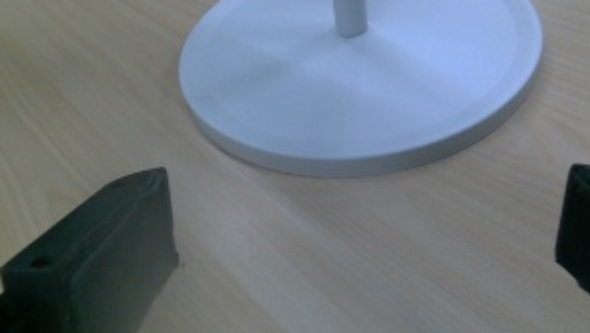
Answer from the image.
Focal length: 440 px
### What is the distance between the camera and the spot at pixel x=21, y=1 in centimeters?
~39.7 cm

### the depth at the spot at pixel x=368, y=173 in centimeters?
~19.2 cm

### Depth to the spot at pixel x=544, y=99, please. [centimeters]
~20.4 cm

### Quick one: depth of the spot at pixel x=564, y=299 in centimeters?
~14.2 cm

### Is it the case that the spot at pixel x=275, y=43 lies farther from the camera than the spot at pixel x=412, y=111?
Yes

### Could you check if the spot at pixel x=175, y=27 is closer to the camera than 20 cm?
No

